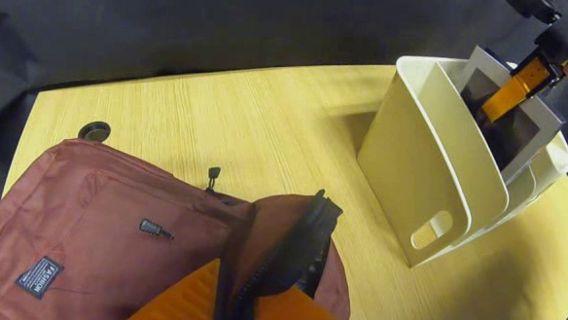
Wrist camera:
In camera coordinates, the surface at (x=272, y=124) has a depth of 0.536 meters.
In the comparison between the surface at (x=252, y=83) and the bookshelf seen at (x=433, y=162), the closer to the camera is the bookshelf seen at (x=433, y=162).
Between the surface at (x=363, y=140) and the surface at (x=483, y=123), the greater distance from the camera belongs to the surface at (x=363, y=140).
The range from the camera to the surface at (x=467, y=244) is 0.443 meters.
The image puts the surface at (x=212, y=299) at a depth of 0.102 meters.
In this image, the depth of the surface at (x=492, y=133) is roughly 0.363 meters.
